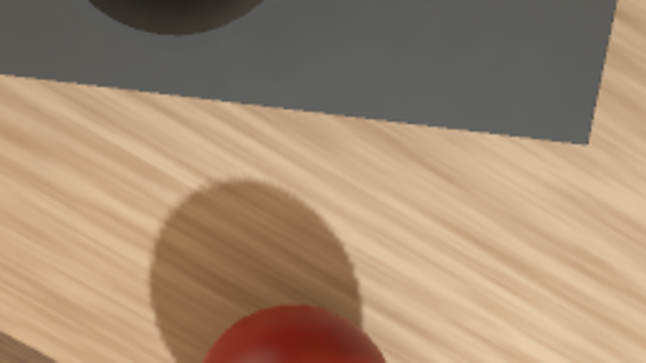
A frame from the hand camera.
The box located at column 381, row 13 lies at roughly 382mm from the camera.
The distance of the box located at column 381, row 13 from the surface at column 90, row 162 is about 110mm.
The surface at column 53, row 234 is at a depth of 419mm.
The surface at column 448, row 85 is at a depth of 389mm.
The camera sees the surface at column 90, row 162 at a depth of 416mm.
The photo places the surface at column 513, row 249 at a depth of 438mm.
